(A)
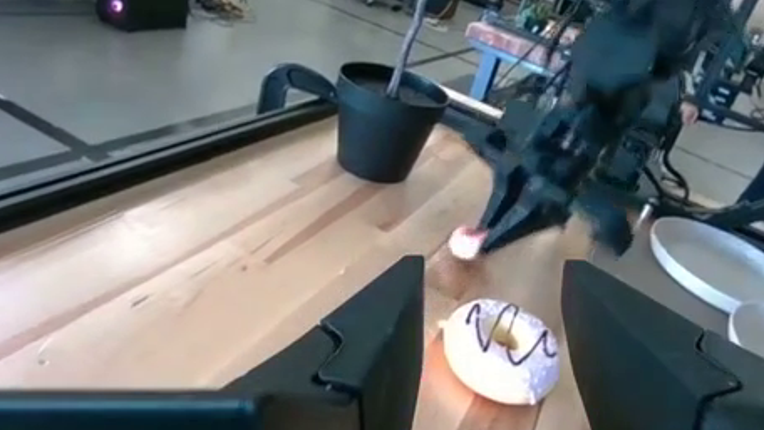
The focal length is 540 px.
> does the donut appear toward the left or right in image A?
Right.
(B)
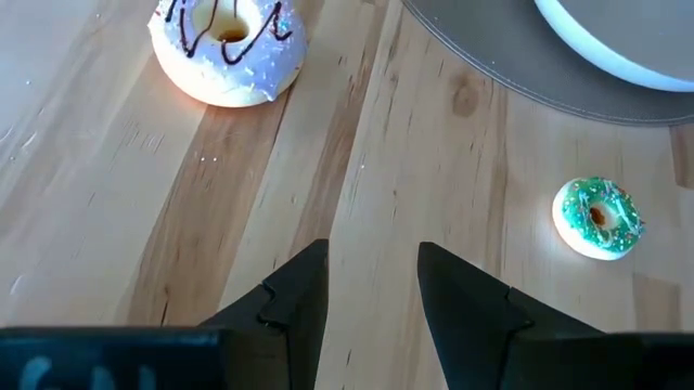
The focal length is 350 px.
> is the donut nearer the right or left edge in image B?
Right.
